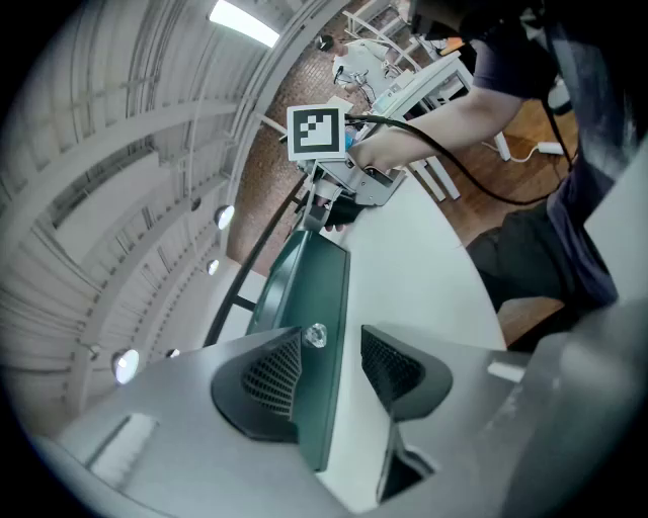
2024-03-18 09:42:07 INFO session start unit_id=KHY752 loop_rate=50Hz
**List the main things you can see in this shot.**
A green box-like object with a clear knob, a white table, black gripper fingers, a person holding a device with a black-and-white marker, a black cable, and ceiling lights.

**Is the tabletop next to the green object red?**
No, it's white.

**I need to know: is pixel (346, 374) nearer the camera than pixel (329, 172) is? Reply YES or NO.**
YES

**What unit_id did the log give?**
The log gives unit_id KHY752.

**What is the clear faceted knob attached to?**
The clear knob is on the green panel between the gripper fingers.

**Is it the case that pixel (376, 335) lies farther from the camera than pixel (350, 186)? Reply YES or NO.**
NO

